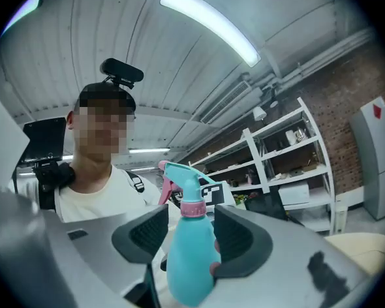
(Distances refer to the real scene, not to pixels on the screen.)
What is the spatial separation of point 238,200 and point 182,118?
7.664 ft

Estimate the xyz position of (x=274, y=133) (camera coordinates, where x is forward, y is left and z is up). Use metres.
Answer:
(1.726, -1.732, 0.449)

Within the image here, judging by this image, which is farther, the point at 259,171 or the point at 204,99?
the point at 204,99

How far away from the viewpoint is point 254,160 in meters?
1.535

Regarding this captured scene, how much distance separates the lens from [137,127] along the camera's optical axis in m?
2.294

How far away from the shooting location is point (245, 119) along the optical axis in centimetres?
226.2

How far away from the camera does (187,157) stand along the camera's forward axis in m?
4.543

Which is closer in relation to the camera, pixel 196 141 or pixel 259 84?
pixel 259 84

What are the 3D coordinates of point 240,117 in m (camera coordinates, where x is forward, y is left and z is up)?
(2.256, -1.196, 0.927)

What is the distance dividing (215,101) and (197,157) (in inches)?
90.02

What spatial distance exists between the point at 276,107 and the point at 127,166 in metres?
5.818

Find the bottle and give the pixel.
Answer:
(191,257)

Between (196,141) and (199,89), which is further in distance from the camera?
(196,141)

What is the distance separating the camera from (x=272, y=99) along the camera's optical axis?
126.1cm

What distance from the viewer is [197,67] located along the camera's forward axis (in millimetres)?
1264

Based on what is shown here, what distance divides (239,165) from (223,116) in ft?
3.910

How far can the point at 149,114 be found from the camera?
1778 millimetres

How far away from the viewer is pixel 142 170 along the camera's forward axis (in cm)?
475.6
